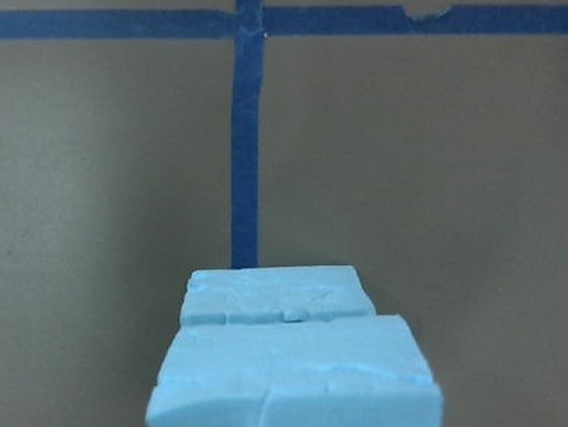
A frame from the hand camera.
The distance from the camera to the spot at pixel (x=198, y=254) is 9.7 in.
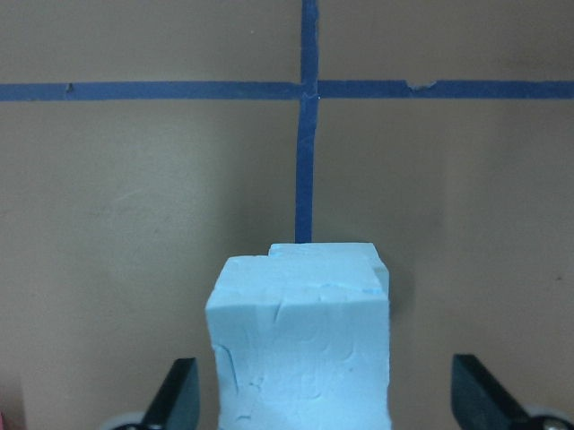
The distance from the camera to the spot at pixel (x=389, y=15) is 8.9 in.
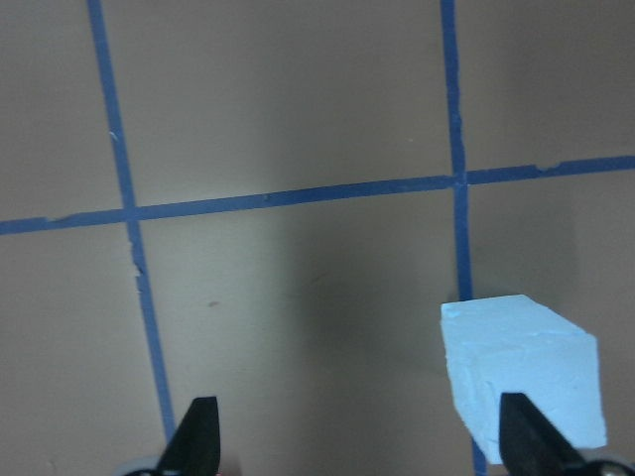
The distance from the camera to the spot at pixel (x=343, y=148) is 12.9 in.
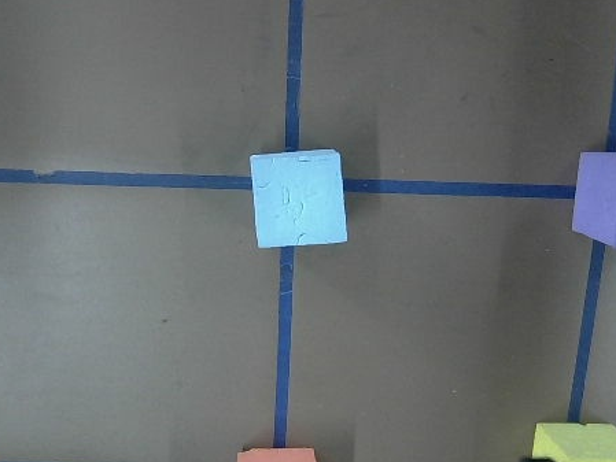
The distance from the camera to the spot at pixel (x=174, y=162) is 18.4 in.
